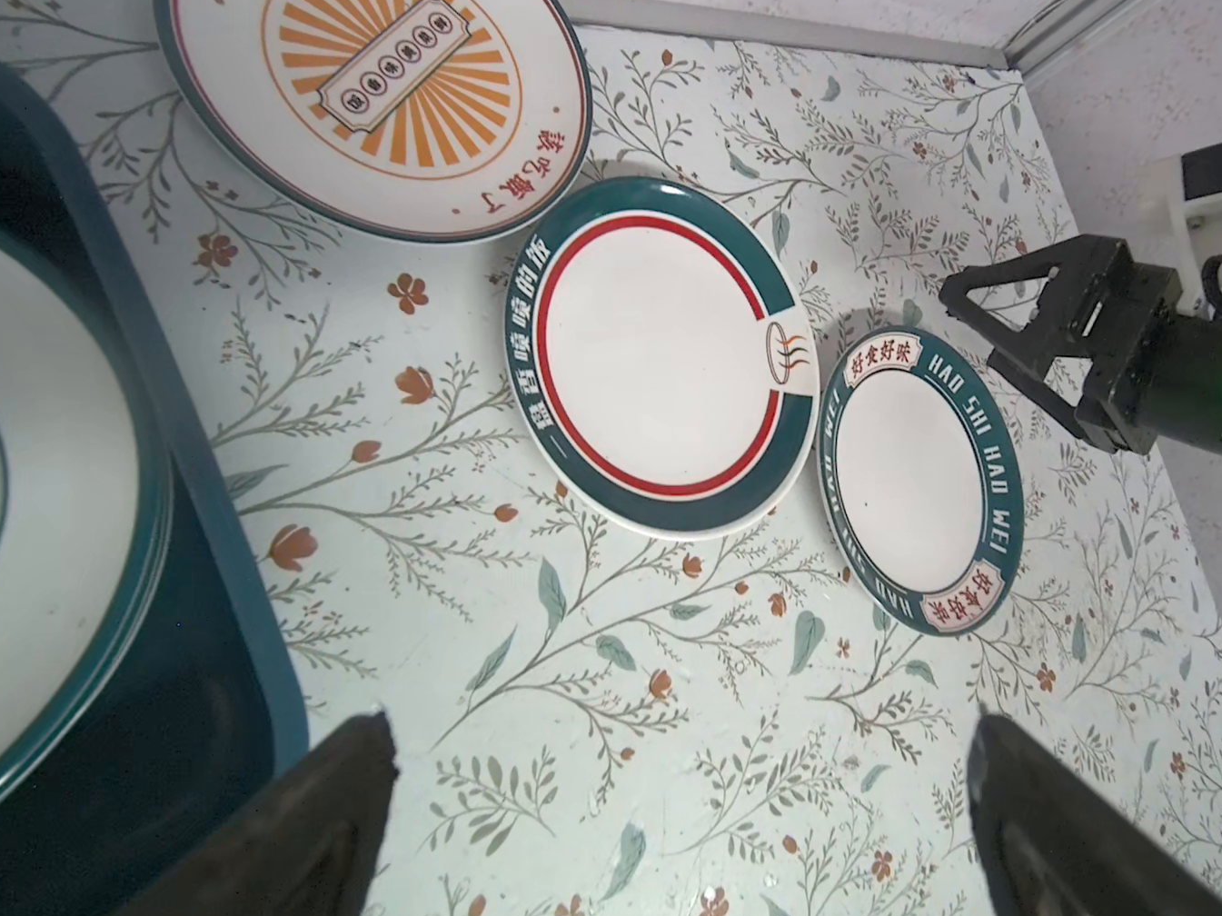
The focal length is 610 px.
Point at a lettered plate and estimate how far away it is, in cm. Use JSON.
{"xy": [660, 343], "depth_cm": 32.3}
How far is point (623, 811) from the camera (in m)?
0.266
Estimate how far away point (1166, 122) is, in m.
0.567
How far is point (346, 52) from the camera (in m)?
0.278
